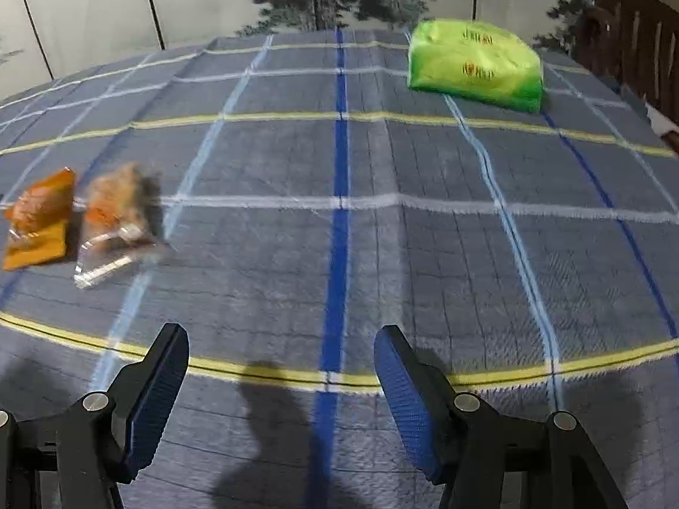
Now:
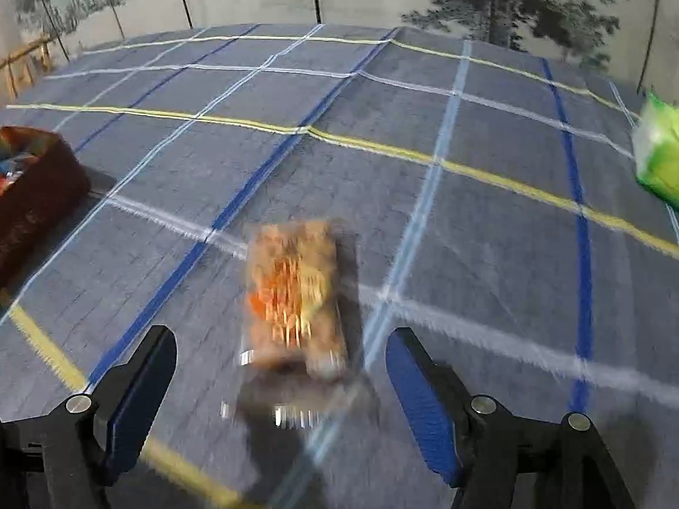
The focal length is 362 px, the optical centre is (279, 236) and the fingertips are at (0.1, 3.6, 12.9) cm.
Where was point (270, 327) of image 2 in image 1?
[100, 225]
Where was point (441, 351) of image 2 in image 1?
[216, 215]
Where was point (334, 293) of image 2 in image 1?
[141, 200]
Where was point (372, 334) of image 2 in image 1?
[169, 220]
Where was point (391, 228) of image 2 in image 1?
[184, 162]
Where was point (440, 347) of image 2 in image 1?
[215, 214]
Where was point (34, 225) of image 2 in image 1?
out of view
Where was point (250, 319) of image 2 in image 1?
[89, 226]
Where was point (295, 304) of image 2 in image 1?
[112, 208]
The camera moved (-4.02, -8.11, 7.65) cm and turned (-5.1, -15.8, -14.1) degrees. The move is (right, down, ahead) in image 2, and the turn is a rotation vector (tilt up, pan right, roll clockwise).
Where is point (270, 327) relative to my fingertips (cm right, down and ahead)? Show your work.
Same point in image 1: (100, 225)
Lens distortion: significant, but it mostly cancels in the depth
Corrected for the turn = (100, 225) rotated by (5.1, 15.8, 14.1) degrees = (221, 167)
Shift in y = 167 - 327 = -160 px
Pixels from centre = 167 - 236 = -69 px
Depth = (focal length * move down - pixels from centre * move ahead) / shift = (362 * (-8.11) - (-69) * 7.65) / (-160) = (-2935.82 - (-527.85)) / (-160) = -2407.97 / (-160) = 15.0 cm
Right of the camera = (x - centre x) * depth / focal length = (270 - 279) * 15.0 / 362 = -0.4 cm
Down from the camera = (y - centre y) * depth / focal length = (327 - 236) * 15.0 / 362 = 3.8 cm
From the fingertips = (right, down, depth) - fingertips = (-0.4, 3.8, 15.0) - (0.1, 3.6, 12.9) = (-0.5, 0.2, 2.1) cm
Would the fingertips close on that exact spot? no
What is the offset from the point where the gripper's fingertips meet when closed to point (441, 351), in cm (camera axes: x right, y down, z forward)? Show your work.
Same point in image 1: (216, 215)
Lens distortion: too large to triangulate
Depth: about 13.7 cm
Right of the camera: about 6.9 cm
Down from the camera: about 4.9 cm
From the fingertips = (right, down, depth) - fingertips = (6.9, 4.9, 13.7) - (0.1, 3.6, 12.9) = (6.8, 1.3, 0.8) cm
Would the fingertips close on that exact spot? no
